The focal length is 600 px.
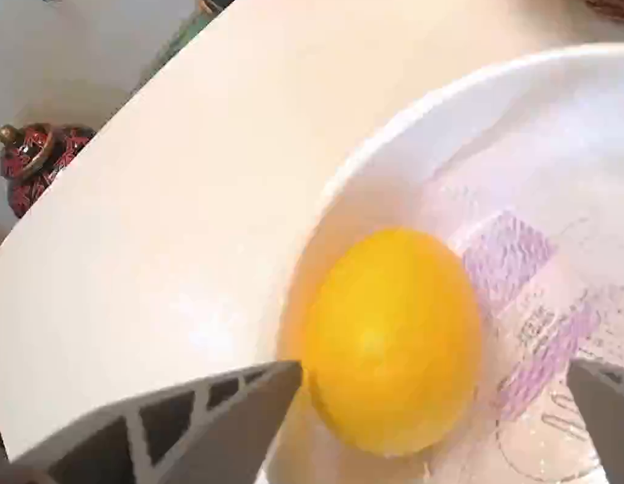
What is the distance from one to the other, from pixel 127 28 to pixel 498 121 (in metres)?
1.345

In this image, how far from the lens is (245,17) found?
331 mm

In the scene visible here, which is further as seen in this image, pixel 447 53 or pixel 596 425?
pixel 447 53

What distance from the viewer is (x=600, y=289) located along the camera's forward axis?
145 mm

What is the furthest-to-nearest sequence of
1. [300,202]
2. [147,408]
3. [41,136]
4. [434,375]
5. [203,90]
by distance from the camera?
[41,136]
[203,90]
[300,202]
[434,375]
[147,408]

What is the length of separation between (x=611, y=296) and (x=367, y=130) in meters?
0.125

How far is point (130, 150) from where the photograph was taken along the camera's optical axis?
317mm

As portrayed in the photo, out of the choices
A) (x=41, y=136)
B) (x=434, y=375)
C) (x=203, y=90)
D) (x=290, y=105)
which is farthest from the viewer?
(x=41, y=136)

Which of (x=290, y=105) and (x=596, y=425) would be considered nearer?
(x=596, y=425)

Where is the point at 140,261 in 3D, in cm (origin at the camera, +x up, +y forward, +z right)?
(-0.9, 26.8, -7.5)

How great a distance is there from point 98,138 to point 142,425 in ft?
0.909

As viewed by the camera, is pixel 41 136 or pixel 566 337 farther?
pixel 41 136

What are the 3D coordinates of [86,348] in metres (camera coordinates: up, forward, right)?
(-0.044, 0.258, -0.094)

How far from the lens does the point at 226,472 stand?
0.101m

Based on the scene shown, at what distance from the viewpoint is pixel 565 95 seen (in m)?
0.142

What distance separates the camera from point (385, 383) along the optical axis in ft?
0.418

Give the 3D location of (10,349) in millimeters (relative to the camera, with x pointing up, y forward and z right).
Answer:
(-50, 284, -140)

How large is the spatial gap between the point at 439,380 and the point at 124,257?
18.5 centimetres

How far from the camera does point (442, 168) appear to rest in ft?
0.522

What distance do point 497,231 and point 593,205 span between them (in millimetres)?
28

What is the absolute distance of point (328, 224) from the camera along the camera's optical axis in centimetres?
15.6

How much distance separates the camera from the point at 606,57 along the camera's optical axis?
13.1 centimetres
